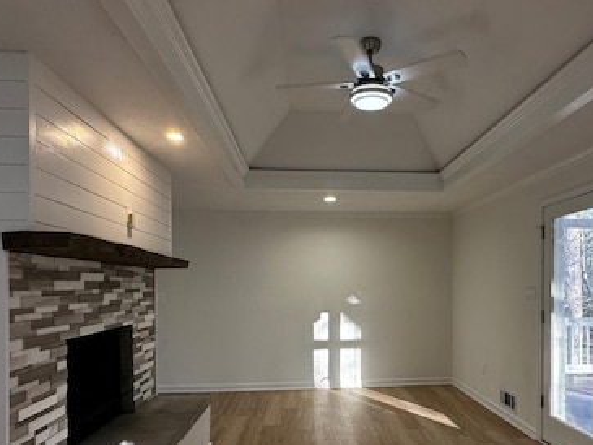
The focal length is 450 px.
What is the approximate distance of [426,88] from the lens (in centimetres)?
350

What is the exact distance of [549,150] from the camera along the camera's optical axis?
3.09m

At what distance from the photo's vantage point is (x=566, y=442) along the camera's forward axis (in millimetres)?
3152

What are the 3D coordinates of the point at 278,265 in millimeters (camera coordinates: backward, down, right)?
(-5766, 580, -201)

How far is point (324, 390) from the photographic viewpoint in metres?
5.44

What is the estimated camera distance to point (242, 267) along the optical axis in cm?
576

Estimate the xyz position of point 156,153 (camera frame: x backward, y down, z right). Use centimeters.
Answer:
(-352, -47, -100)

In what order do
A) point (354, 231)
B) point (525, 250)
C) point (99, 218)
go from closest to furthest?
point (99, 218) < point (525, 250) < point (354, 231)

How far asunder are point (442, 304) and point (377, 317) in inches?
35.4

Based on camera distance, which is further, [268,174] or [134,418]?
[268,174]

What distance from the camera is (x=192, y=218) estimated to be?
586 centimetres

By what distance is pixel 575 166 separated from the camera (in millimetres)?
3254

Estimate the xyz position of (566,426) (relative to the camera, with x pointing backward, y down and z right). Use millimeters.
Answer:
(-3176, 1597, 2119)

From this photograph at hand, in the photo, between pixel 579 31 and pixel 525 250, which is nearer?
pixel 579 31

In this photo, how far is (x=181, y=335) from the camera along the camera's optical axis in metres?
5.63

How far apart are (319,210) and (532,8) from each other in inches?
141

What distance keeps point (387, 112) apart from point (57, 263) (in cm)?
296

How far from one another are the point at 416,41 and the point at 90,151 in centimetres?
203

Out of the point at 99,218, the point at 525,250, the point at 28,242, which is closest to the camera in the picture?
the point at 28,242

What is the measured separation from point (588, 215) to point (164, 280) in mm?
4598

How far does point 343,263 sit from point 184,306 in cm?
206

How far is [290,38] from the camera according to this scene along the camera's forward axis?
3092 millimetres

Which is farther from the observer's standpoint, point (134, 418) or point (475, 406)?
point (475, 406)
